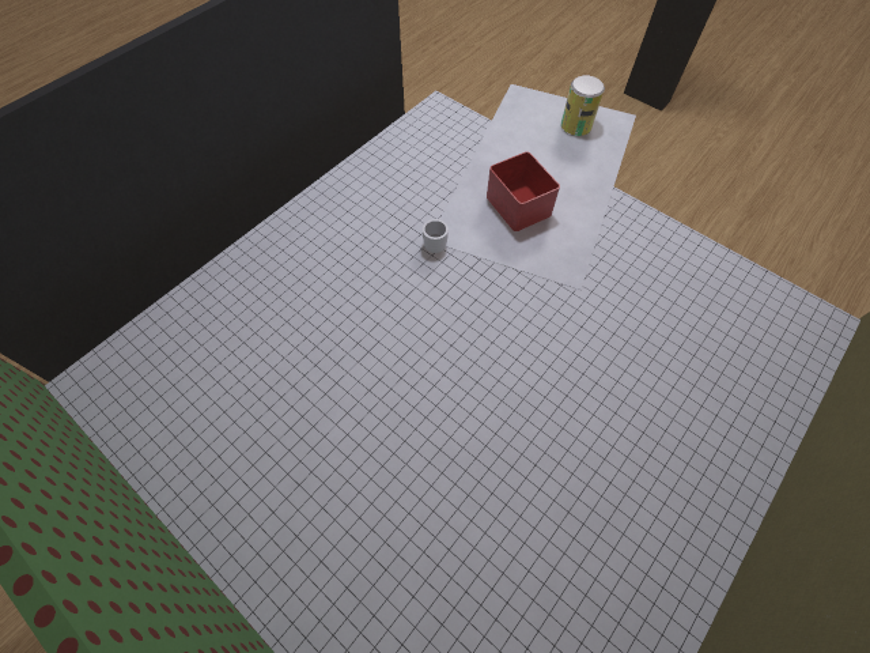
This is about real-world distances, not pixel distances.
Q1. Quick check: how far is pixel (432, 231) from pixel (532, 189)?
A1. 250 mm.

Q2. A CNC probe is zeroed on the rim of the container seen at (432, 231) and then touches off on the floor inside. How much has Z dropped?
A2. 38 mm.

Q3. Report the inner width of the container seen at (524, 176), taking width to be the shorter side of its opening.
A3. 93 mm.

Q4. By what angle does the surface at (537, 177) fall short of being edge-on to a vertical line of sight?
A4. 0 degrees.

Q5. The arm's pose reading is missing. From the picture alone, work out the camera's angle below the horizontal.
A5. 60 degrees.

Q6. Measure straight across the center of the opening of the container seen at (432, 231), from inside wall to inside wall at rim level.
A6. 42 mm.

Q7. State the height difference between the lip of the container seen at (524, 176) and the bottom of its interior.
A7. 79 mm.

